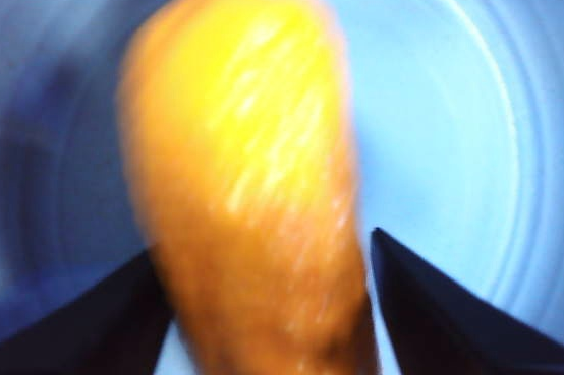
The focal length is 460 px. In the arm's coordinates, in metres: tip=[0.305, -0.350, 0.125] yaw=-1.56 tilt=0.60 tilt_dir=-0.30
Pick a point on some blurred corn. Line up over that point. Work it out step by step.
Blurred corn: pixel (250, 181)
Where the gripper would land: (281, 242)
Error right in the image ≈ -0.012 m
Error up in the image ≈ 0.013 m
Image right, in the arm's axes = (cos(yaw), sin(yaw)) = (cos(-1.56), sin(-1.56)) = (0.011, -1.000)
Image up, in the arm's axes = (-sin(yaw), cos(yaw)) = (1.000, 0.011)
Move = error right × image right + error up × image up = -0.012 × (0.011, -1.000) + 0.013 × (1.000, 0.011) = (0.013, 0.012) m
Goal = tip + move = (0.305, -0.350) + (0.013, 0.012) = (0.318, -0.338) m
Length of the move = √(0.013² + 0.012²) = 0.018 m
Lined up before the move (within 0.02 m)? 0.018 < 0.02, so yes
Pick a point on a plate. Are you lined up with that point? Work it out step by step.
Plate: pixel (474, 141)
Where the gripper would land: (281, 242)
Error right in the image ≈ 0.075 m
Error up in the image ≈ 0.033 m
Image right, in the arm's axes = (cos(yaw), sin(yaw)) = (cos(-1.56), sin(-1.56)) = (0.011, -1.000)
Image up, in the arm's axes = (-sin(yaw), cos(yaw)) = (1.000, 0.011)
Move = error right × image right + error up × image up = 0.075 × (0.011, -1.000) + 0.033 × (1.000, 0.011) = (0.034, -0.075) m
Goal = tip + move = (0.305, -0.350) + (0.034, -0.075) = (0.339, -0.425) m
Length of the move = √(0.034² + (-0.075)²) = 0.082 m
Lined up (within 0.02 m)? 0.082 ≥ 0.02, so no
